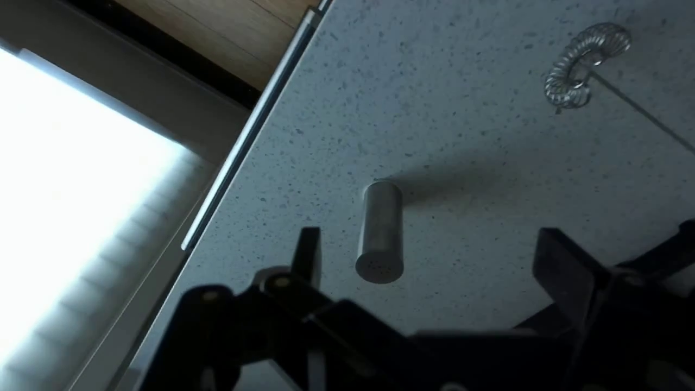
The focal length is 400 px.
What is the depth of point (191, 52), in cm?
125.1
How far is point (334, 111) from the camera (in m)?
0.286
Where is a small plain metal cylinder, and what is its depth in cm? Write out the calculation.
Position in the image: (380, 254)
Endpoints: (360, 232), (402, 232)
Apparent span = 402 - 360 = 42 px
Physical span: about 2.8 cm
Distance = focal length * physical span / apparent span = 400 * 2.8 / 42 = 26.7 cm
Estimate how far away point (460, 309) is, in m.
0.397
